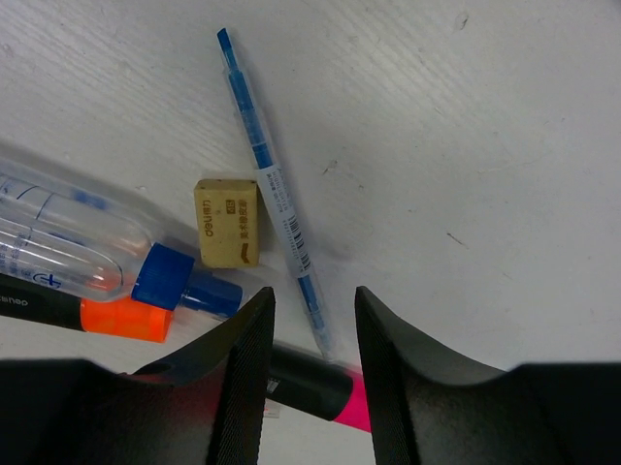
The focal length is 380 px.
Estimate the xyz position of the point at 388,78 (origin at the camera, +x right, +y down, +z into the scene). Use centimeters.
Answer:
(2.4, -5.5, 13.1)

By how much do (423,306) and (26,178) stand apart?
6.64 inches

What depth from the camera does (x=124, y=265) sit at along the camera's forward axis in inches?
5.38

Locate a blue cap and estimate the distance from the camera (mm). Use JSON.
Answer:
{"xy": [163, 276], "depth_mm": 136}

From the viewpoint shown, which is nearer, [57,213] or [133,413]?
[133,413]

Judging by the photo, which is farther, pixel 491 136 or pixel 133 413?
pixel 491 136

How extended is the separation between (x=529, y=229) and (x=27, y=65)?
7.73 inches

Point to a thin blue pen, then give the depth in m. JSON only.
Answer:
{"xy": [267, 178], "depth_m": 0.139}

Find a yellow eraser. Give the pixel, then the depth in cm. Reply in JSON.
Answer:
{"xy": [228, 223], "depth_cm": 14.0}

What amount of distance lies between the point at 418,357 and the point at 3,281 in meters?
0.155

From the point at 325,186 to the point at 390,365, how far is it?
0.278 ft

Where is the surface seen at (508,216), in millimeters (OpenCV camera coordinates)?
(80, -9, 160)

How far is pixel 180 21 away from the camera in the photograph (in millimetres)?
119

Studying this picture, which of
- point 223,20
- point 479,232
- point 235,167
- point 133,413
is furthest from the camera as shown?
point 479,232

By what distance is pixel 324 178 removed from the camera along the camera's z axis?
0.481 ft

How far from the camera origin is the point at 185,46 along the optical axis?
0.122 m

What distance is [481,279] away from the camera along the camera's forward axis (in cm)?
17.5

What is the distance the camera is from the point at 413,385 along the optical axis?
0.061 meters

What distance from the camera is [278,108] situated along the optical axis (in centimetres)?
13.3

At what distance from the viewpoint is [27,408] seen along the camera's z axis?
0.032m

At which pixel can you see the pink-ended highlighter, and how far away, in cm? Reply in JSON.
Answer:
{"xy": [325, 387], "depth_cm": 18.3}
